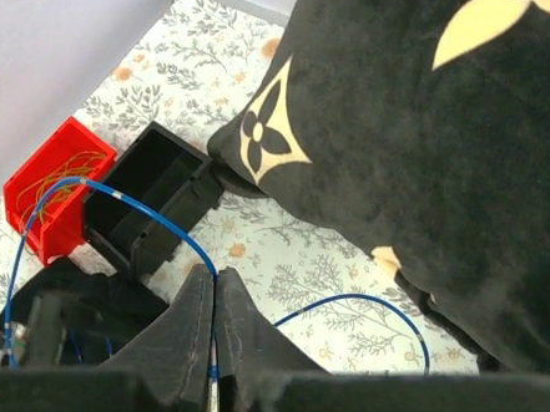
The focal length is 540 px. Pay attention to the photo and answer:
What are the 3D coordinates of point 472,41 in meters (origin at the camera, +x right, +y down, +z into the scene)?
(0.148, -0.125, 0.425)

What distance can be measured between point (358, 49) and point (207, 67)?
401 millimetres

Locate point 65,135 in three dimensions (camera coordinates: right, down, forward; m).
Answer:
(-0.299, -0.101, 0.742)

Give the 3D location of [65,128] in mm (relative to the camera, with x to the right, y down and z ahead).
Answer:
(-298, -110, 740)

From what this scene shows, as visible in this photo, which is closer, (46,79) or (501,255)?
(501,255)

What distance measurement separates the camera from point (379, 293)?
602mm

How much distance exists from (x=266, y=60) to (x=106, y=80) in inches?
10.96

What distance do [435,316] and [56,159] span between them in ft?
1.769

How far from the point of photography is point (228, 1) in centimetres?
88.1

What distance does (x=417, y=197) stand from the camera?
45.3 cm

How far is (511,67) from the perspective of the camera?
1.332 feet

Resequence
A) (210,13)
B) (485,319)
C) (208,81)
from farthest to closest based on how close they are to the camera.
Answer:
(210,13)
(208,81)
(485,319)

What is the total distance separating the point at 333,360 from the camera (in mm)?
582

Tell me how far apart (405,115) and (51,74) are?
63.9cm

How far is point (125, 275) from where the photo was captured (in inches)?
25.78

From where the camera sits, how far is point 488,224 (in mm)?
419

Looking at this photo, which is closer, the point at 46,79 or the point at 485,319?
the point at 485,319

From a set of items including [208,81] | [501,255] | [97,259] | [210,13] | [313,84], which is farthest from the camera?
[210,13]

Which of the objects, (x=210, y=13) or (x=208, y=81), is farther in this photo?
(x=210, y=13)

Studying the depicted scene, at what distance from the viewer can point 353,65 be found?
1.570 feet

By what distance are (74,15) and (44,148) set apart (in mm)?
250

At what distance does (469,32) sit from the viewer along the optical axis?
42.8 centimetres

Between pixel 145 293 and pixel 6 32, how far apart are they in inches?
17.74
